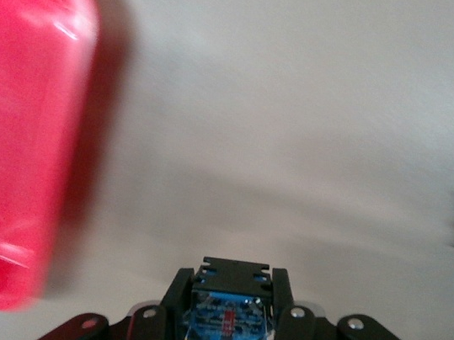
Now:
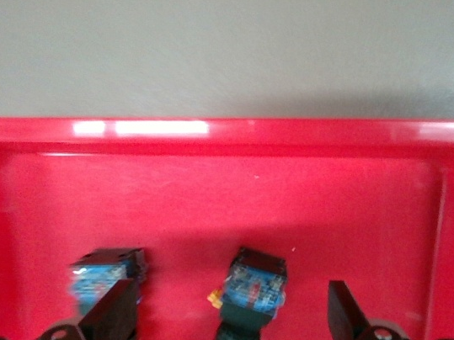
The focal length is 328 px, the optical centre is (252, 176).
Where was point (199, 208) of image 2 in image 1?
out of view
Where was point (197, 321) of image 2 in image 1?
out of view
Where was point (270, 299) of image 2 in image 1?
moved
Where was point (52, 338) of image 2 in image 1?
on the gripper
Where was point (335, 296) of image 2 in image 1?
on the gripper
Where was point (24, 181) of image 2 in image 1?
out of view
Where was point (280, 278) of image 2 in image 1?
moved
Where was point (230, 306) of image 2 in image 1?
moved
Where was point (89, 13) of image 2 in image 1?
out of view
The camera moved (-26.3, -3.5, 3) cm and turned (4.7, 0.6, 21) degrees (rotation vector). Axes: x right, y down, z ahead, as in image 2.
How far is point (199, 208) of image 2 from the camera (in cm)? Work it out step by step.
Same point in image 1: out of view, so can't triangulate
Depth by eye: about 21.3 cm
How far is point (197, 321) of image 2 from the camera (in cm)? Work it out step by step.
Same point in image 1: out of view, so can't triangulate
Depth by eye: about 22.9 cm
